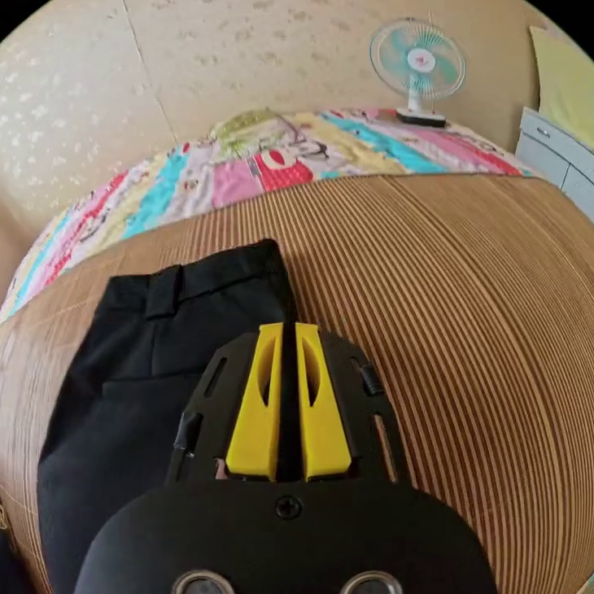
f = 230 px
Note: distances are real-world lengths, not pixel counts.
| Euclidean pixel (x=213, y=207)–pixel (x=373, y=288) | 32.2 centimeters |
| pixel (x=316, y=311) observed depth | 22.1 centimeters |
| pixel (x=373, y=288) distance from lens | 23.1 centimeters |
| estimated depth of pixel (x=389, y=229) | 28.7 centimeters |
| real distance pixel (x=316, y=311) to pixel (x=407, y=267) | 11.9 centimeters |
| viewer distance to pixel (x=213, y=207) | 39.1 centimeters |
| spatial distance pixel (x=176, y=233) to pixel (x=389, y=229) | 33.1 centimeters |
